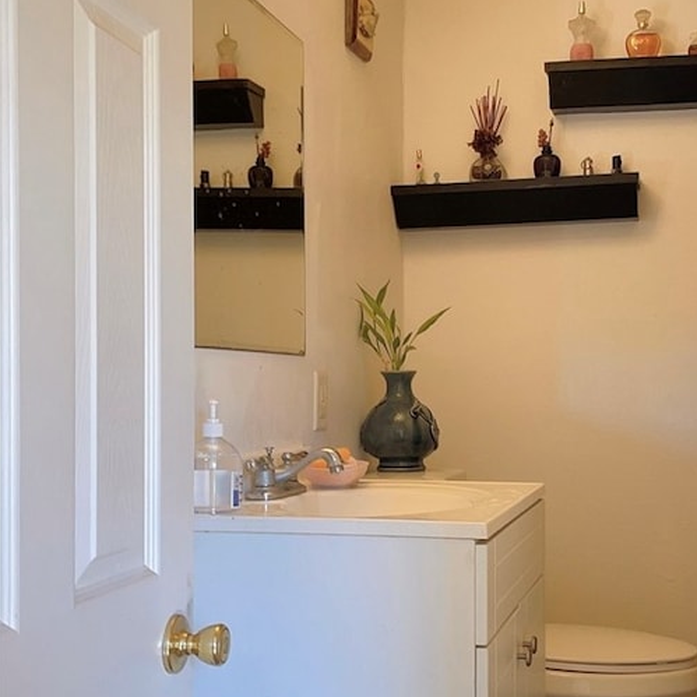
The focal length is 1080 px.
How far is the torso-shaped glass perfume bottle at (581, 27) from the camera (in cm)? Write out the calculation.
Opposite edges: (581, 1), (583, 61)
Real size ≈ 15.3 cm
Size in the image = √((583 − 581)² + (61 − 1)²) = 60 px
Depth = focal length × real size / size in the image = 1080 × 15.3 / 60 = 275.4 cm
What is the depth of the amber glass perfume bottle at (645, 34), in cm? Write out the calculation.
Opposite edges: (643, 9), (643, 58)
Real size ≈ 12.4 cm
Size in the image = 58 − 9 = 49 px
Depth = focal length × real size / size in the image = 1080 × 12.4 / 49 = 273.3 cm
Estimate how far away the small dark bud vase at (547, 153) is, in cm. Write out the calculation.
Opposite edges: (550, 118), (550, 179)
Real size ≈ 15.5 cm
Size in the image = 179 − 118 = 61 px
Depth = focal length × real size / size in the image = 1080 × 15.5 / 61 = 274.4 cm
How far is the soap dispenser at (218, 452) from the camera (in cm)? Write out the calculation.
Opposite edges: (215, 400), (213, 514)
Real size ≈ 16.5 cm
Size in the image = √((215 − 213)² + (514 − 400)²) = 114 px
Depth = focal length × real size / size in the image = 1080 × 16.5 / 114 = 156.3 cm
